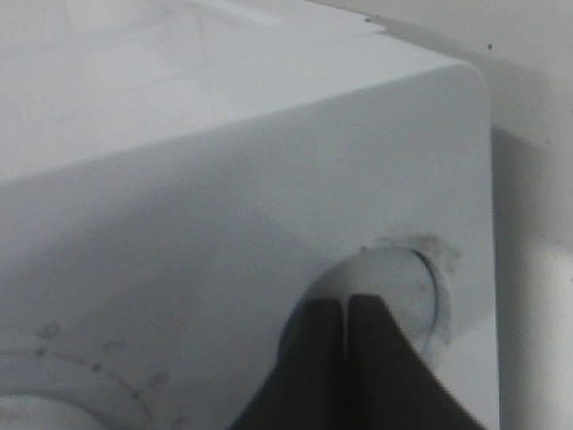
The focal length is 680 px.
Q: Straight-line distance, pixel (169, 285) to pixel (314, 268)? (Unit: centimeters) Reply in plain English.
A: The vector from pixel (169, 285) to pixel (314, 268) has a length of 2.4 centimeters.
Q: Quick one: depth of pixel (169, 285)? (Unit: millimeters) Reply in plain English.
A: The z-distance from the camera to pixel (169, 285) is 102 millimeters.
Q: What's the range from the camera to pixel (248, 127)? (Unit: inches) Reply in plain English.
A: The distance between the lens and pixel (248, 127) is 3.9 inches.
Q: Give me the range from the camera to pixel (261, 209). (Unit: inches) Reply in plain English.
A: Pixel (261, 209) appears at a camera distance of 4.1 inches.
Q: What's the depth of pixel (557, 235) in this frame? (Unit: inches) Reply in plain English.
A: The range from the camera to pixel (557, 235) is 5.3 inches.
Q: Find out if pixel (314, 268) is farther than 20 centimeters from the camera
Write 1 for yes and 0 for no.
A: 0
